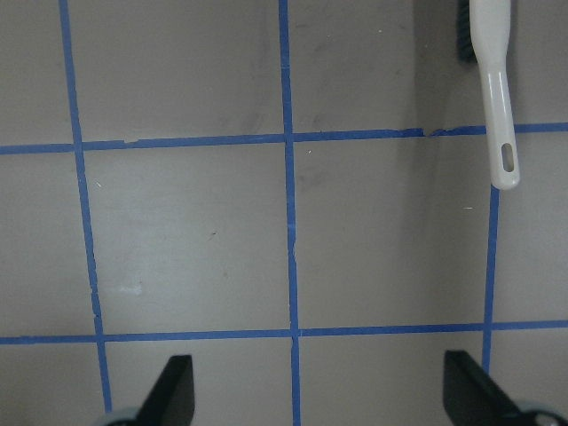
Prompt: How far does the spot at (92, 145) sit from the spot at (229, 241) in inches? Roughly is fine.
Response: Around 8 in

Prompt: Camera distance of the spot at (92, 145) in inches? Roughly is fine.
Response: Around 19 in

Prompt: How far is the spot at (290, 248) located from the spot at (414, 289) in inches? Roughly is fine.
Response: Around 6 in

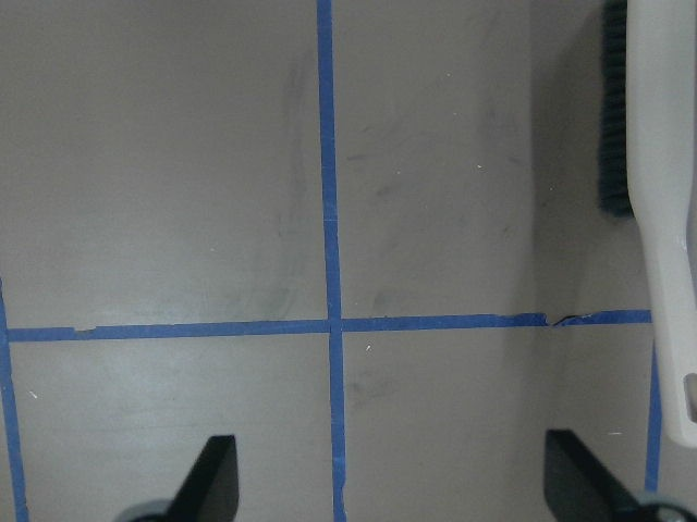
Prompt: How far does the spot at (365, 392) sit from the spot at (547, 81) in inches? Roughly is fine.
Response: Around 10 in

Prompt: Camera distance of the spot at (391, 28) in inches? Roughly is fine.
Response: Around 14 in

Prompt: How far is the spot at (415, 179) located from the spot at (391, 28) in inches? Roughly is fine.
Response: Around 4 in

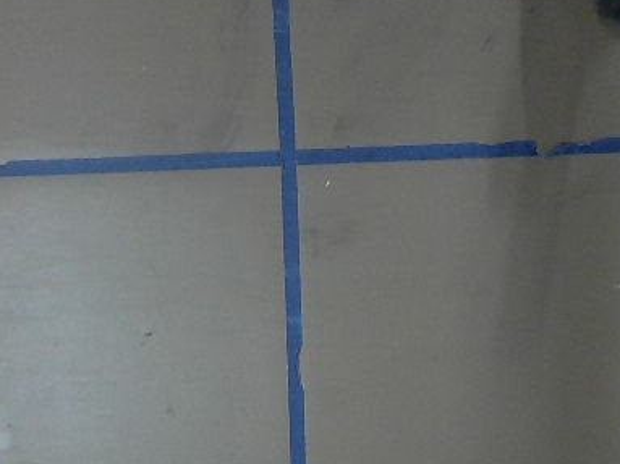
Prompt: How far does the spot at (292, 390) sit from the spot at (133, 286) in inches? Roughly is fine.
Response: Around 5 in

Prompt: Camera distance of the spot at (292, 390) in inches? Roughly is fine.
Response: Around 19 in

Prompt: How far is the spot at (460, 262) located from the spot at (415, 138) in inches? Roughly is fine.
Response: Around 3 in

